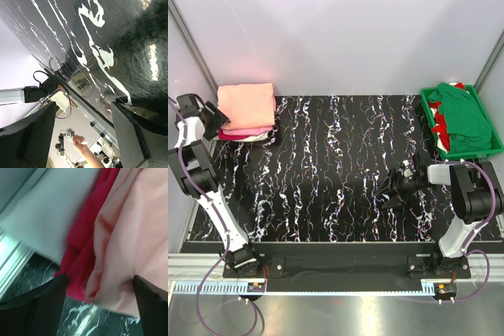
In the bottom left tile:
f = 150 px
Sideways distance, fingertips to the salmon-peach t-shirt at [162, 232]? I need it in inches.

right by 2.6 inches

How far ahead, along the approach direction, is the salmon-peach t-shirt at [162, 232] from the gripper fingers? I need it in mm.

41 millimeters

